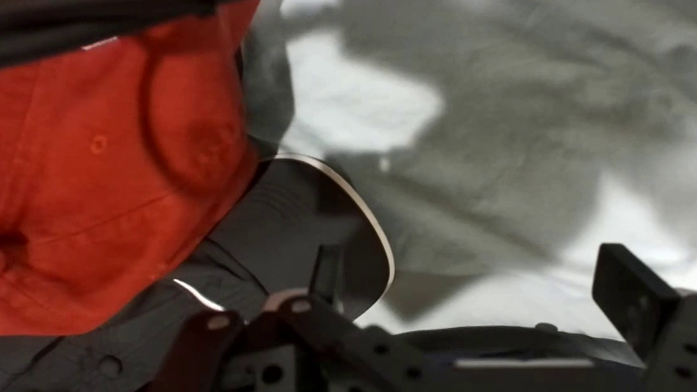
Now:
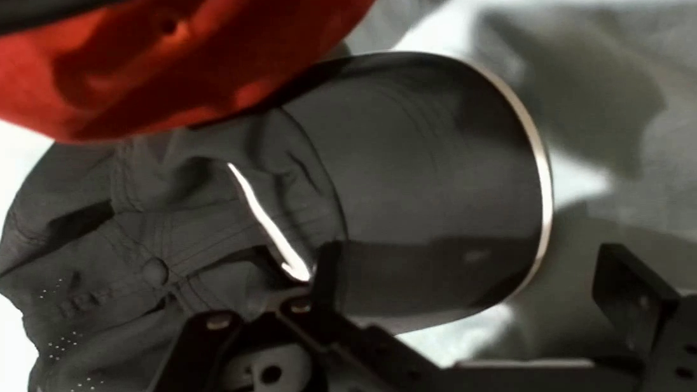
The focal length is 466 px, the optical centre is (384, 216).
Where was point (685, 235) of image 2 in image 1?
[447, 272]
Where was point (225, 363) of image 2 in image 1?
on the gripper
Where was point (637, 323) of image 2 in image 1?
on the gripper
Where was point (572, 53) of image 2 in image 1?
[368, 183]
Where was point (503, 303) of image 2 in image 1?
hidden
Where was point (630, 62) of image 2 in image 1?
[400, 185]
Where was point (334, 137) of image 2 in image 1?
[237, 264]
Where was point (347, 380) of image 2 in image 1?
on the gripper
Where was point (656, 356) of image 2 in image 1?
on the gripper
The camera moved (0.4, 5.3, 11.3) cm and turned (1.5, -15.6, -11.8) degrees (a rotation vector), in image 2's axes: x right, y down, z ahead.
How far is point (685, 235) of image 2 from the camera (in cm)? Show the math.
Match in image 1: (447, 272)
Lens distortion: small
Without the rotation = (447, 272) rotated by (-1.5, 15.6, 11.8) degrees = (569, 315)
Disparity in x = 569 − 685 = -116 px
Pixels from centre = 569 − 384 = 185 px
Depth = (focal length × move right − pixels from centre × move ahead) ÷ disparity = (466 × 0.4 − 185 × 11.3) ÷ (-116) = (186.4 − 2090.5) ÷ (-116) = -1904.1 ÷ (-116) = 16.4 cm
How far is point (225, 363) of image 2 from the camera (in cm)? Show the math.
Match in image 1: it moves with the camera, so can't triangulate
Depth ≈ 9.6 cm
